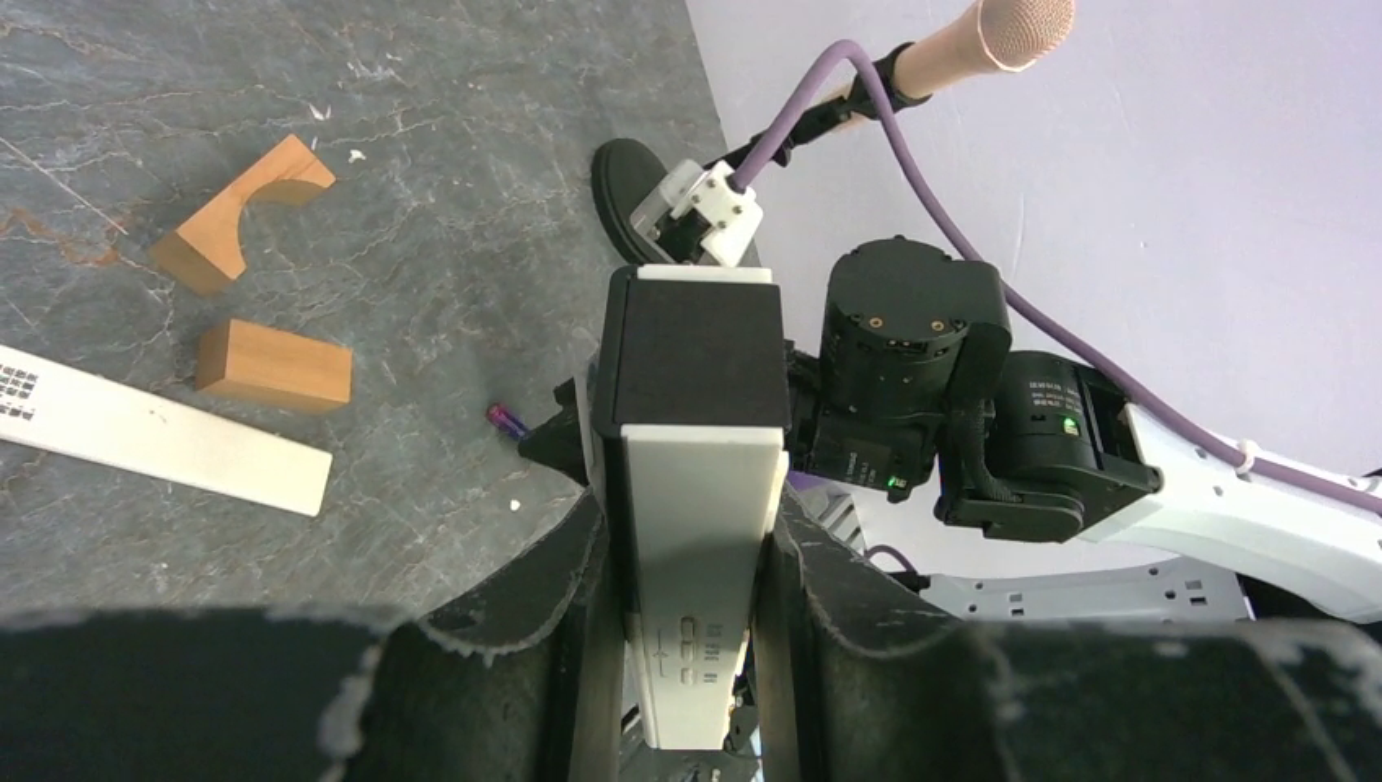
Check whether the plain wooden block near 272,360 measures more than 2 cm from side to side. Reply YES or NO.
YES.
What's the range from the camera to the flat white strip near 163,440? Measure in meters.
Approx. 0.255 m.
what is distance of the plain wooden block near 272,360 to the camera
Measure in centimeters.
Approx. 27.4 cm.
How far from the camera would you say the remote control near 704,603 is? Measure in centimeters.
Approx. 11.6 cm.
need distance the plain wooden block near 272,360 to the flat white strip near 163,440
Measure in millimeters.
Approx. 46 mm.
